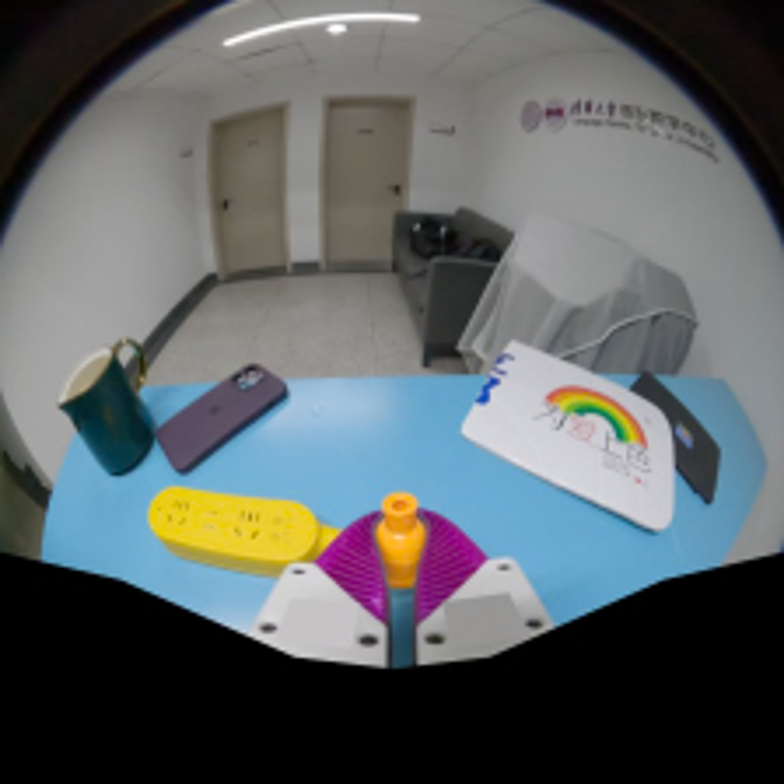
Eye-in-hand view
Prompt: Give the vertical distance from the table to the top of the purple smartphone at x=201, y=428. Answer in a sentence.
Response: Its top is 16 millimeters up.

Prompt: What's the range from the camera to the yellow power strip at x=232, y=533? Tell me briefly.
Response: Roughly 183 millimeters.

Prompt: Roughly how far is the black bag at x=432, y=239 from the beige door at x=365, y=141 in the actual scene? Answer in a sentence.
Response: I get 1470 millimeters.

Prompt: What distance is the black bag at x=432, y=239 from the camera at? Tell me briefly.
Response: 2262 millimeters, roughly.

